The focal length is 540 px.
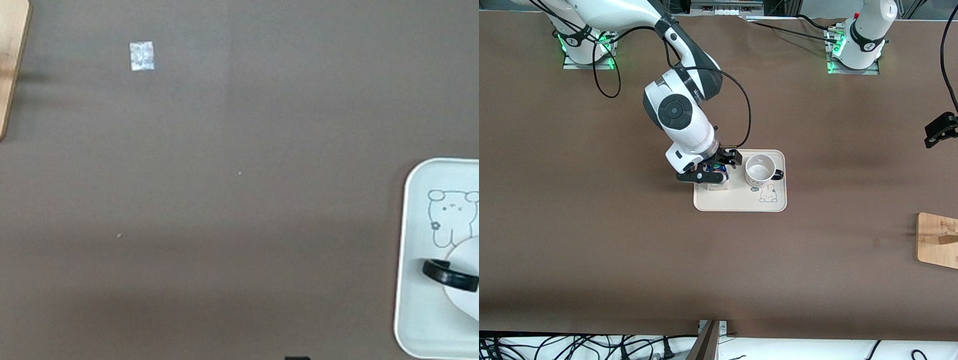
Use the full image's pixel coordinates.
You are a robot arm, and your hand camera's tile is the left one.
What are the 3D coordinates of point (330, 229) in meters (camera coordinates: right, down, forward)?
(0.097, 0.053, 0.601)

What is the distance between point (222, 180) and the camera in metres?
0.58

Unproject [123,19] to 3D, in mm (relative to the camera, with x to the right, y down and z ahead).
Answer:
(-122, -170, 551)

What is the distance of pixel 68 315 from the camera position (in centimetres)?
57.0

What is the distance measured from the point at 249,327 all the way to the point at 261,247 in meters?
0.09

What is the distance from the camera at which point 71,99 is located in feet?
1.80

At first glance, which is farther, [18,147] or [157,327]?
[157,327]

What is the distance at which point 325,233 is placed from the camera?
60.0 cm

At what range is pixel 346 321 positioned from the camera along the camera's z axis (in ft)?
2.01

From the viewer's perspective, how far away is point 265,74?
0.58 m

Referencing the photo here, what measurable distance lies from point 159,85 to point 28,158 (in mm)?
161

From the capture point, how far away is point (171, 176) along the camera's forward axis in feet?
1.88

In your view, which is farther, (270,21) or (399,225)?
(399,225)

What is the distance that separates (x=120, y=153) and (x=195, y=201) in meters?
0.10

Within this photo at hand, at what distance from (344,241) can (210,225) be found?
5.78 inches

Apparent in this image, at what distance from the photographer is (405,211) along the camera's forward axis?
60.6cm
